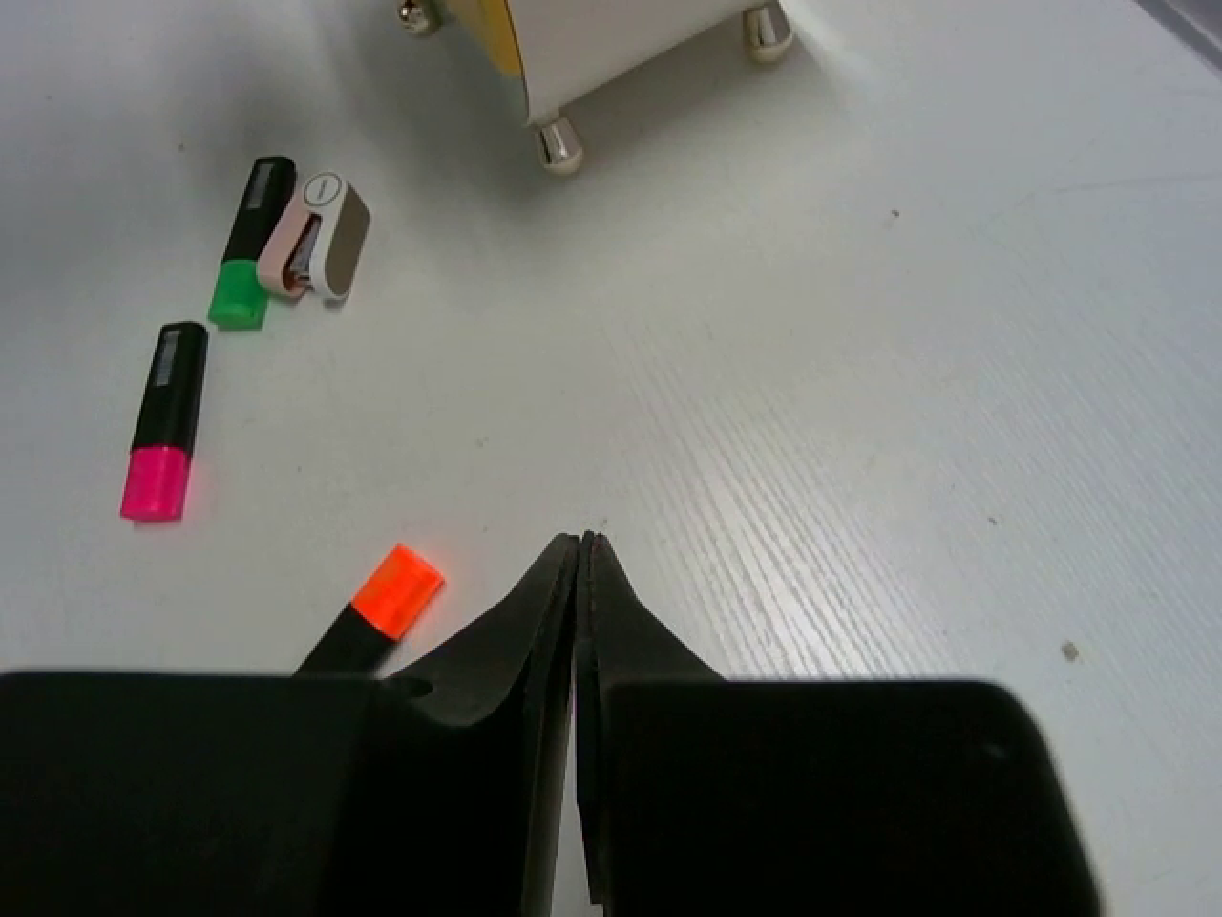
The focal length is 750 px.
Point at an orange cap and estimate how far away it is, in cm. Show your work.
Position in the image: (401, 587)
Edge pixels: (372, 625), (422, 560)
Span in pixels = √((422 - 372)² + (625 - 560)²) = 82 px
True span ≈ 3.3 cm
Distance = focal length · true span / span in pixels = 750 · 3.3 / 82 = 30.2 cm
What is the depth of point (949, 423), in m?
0.32
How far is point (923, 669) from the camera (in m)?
0.29
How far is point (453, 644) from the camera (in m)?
0.09
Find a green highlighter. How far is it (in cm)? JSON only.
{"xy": [239, 300], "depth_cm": 38.0}
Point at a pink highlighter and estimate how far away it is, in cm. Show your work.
Position in the image: (163, 444)
Edge pixels: (141, 417), (195, 427)
Span in pixels = √((195 - 141)² + (427 - 417)²) = 55 px
True span ≈ 2.5 cm
Distance = focal length · true span / span in pixels = 750 · 2.5 / 55 = 34.1 cm
